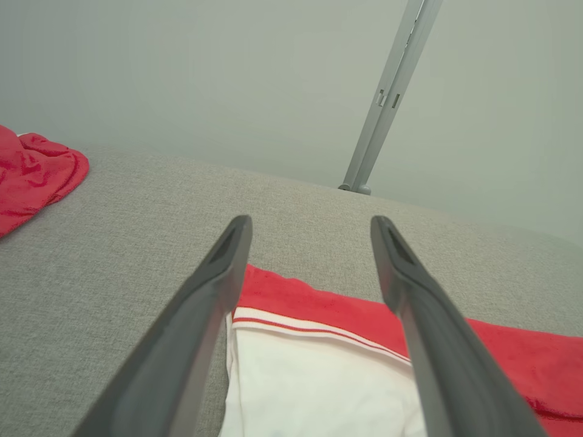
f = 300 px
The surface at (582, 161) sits 29 inches from the camera.
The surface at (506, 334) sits 11 inches from the camera.
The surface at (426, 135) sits 27 inches from the camera.
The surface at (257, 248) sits 12 inches from the camera.
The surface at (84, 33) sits 21 inches from the camera.
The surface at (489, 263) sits 16 inches from the camera.
